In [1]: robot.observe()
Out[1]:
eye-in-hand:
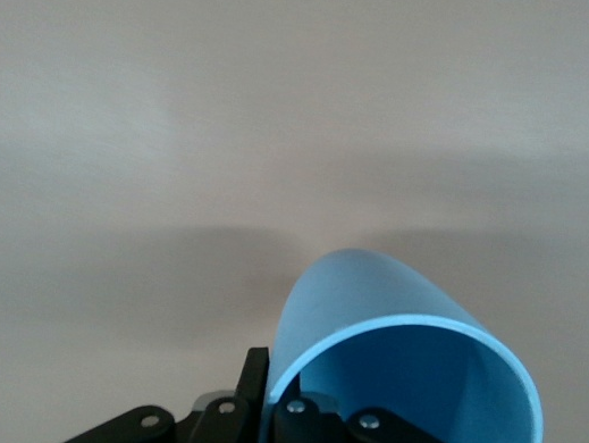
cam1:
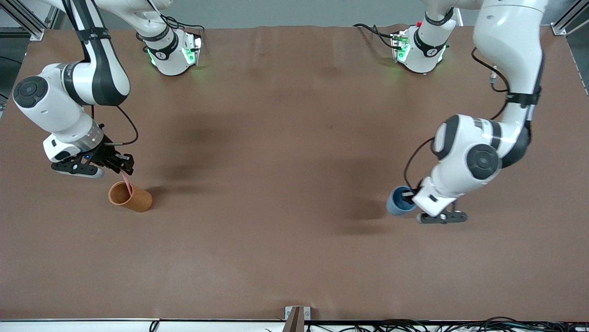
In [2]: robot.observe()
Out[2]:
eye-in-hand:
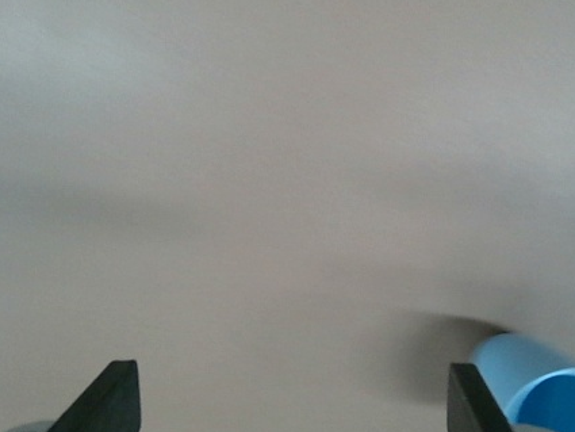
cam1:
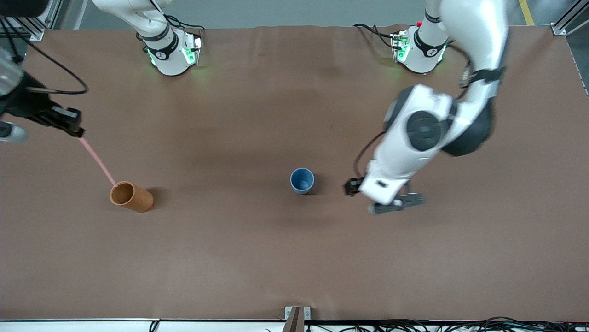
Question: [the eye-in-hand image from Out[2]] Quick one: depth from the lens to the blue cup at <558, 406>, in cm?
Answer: 36.9

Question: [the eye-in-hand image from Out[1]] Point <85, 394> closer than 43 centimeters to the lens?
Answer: Yes.

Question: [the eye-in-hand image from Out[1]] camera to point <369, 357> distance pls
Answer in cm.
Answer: 21.6

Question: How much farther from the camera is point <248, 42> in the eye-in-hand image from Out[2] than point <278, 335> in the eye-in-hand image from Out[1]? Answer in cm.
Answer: 22.2

